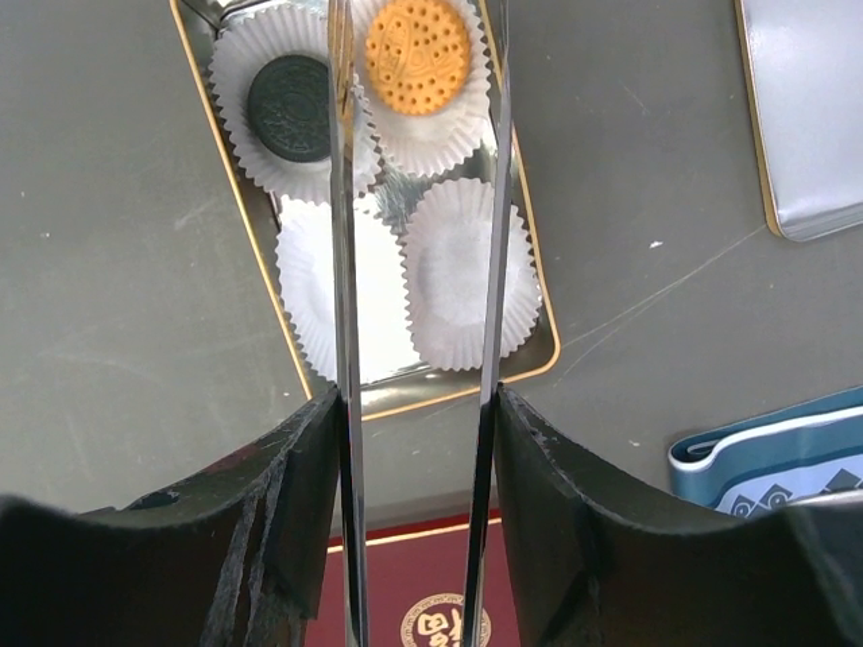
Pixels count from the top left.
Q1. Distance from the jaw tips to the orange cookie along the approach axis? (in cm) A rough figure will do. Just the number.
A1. 16

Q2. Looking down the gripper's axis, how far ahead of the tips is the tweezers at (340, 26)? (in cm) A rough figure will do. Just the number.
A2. 16

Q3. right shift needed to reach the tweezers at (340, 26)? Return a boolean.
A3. false

